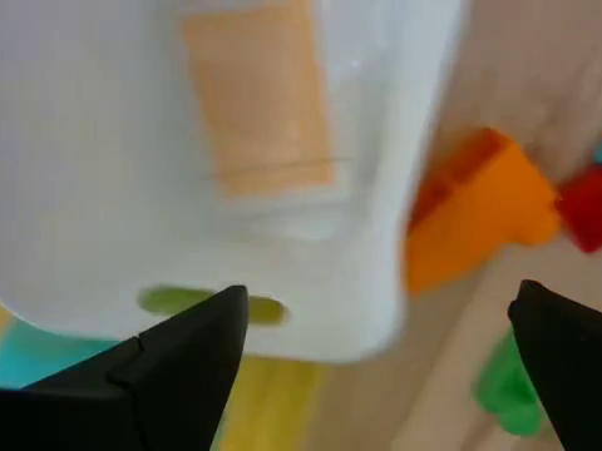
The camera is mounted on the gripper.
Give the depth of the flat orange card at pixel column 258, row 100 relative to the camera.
Maybe 0.17 metres.
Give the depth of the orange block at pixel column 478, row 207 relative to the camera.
Maybe 0.18 metres.
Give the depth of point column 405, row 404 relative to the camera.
Maybe 0.28 metres.
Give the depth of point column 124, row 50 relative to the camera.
Maybe 0.18 metres.
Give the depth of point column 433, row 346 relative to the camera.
Maybe 0.25 metres.
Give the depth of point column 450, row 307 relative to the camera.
Maybe 0.24 metres.
